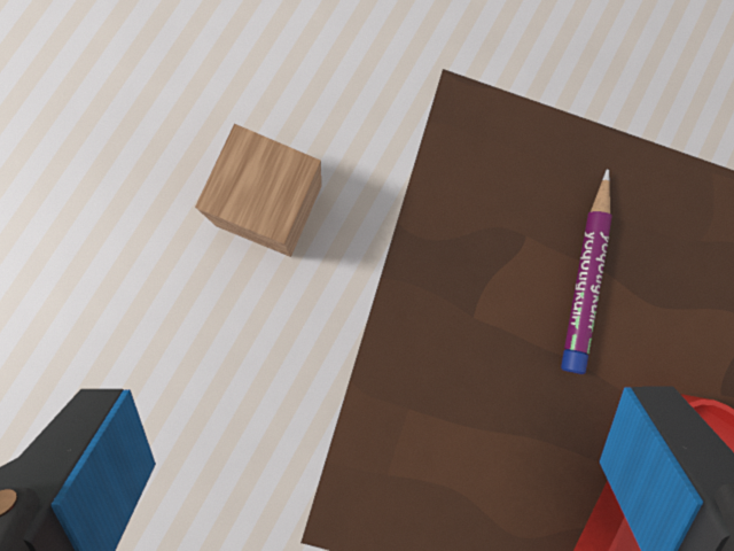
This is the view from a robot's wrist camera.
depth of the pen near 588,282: 231 mm
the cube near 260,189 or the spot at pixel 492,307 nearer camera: the cube near 260,189
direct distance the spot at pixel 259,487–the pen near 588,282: 179 mm
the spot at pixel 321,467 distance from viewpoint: 222 mm
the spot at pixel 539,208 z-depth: 244 mm
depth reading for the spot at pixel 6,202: 223 mm
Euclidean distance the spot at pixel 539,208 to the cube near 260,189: 138 mm
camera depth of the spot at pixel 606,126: 251 mm
